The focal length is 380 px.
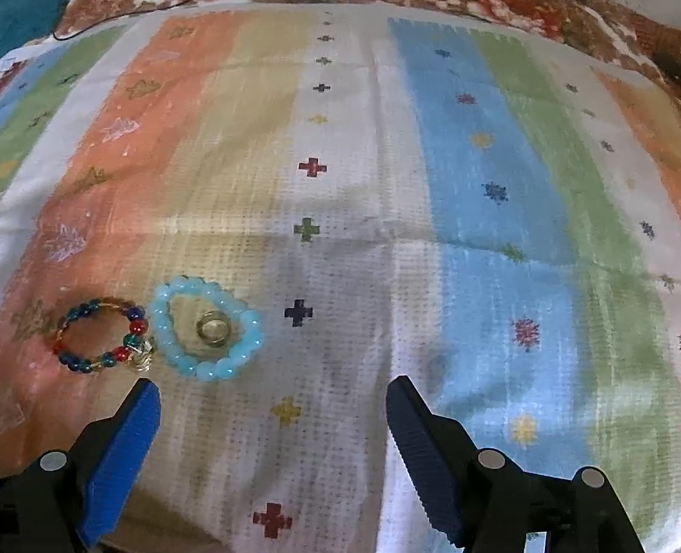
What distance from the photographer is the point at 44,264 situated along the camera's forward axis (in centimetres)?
22.3

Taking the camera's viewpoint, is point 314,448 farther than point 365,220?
No

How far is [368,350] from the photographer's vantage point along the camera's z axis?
0.677 feet

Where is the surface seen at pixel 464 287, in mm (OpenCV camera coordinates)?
(78, 7, 229)

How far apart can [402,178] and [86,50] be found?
0.51 m

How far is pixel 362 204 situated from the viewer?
0.26 meters

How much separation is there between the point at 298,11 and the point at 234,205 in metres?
0.38

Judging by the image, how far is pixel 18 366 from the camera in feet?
0.59

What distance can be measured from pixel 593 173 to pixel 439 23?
1.018 feet

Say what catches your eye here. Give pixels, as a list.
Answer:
- multicoloured bracelet (104, 336)

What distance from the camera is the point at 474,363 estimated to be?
20.6 cm

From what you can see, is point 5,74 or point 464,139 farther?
point 5,74

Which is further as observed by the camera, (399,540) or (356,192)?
(356,192)

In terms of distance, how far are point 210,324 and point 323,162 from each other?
0.14 m

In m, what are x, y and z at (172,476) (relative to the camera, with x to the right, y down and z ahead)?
(-0.086, 0.107, 0.167)

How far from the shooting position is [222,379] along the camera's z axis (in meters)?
0.20

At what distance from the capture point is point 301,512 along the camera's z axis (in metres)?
0.16

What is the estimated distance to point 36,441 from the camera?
0.16 meters
